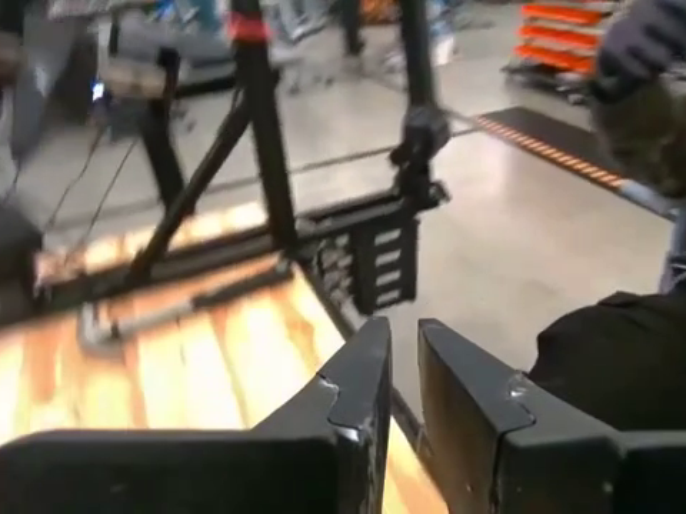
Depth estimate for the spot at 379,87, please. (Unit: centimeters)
roughly 440.5 cm
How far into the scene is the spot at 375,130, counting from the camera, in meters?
roughly 3.417 m
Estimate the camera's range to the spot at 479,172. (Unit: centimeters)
roughly 269.9 cm
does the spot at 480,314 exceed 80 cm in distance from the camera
yep
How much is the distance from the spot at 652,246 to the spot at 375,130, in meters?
roughly 2.043 m
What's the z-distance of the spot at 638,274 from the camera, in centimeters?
roughly 180.2 cm
